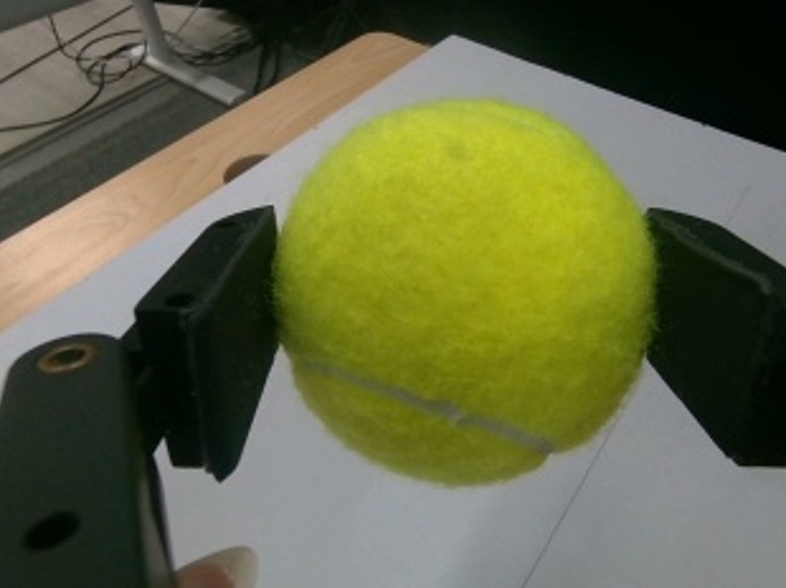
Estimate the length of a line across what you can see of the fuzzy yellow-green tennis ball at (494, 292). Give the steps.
Real size ≈ 6.7 cm
Endpoints: (277, 292), (652, 292)
Size in the image = 652 - 277 = 375 px
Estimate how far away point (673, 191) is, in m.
0.396
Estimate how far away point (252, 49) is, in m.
1.950
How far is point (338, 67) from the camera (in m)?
0.548
